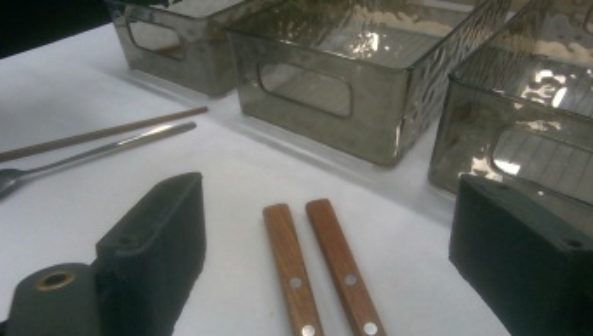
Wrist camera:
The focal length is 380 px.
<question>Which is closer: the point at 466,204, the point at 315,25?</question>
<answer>the point at 466,204</answer>
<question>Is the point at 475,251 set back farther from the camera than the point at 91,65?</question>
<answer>no</answer>
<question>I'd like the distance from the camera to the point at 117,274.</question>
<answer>63 mm</answer>
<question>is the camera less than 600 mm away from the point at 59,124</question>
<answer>yes</answer>
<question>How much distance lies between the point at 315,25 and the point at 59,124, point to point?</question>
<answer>265 mm</answer>
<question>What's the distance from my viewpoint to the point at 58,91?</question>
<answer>395 mm</answer>
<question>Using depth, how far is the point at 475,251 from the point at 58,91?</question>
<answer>435 mm</answer>
